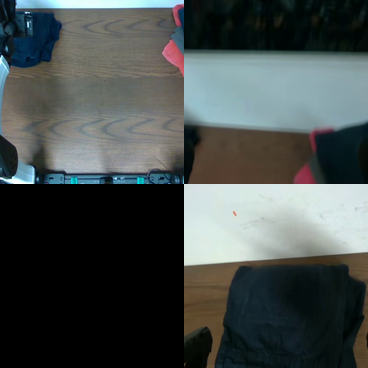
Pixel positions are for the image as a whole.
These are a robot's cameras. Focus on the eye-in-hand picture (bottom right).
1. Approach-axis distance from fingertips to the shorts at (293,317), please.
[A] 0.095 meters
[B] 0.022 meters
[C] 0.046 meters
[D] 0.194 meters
[D] 0.194 meters
